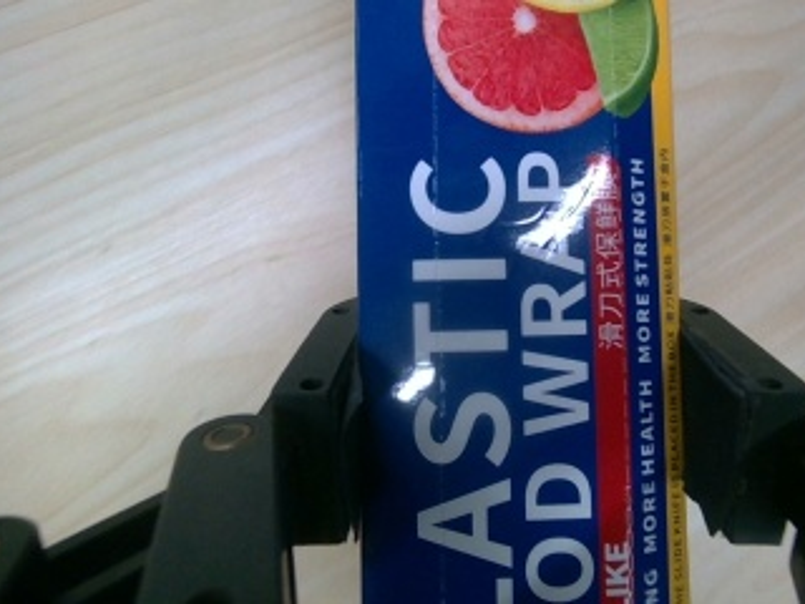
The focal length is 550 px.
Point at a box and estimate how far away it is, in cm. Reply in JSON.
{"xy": [524, 509], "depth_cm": 8.4}
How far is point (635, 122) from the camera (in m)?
0.089
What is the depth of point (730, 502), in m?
0.076
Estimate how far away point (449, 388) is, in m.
0.085
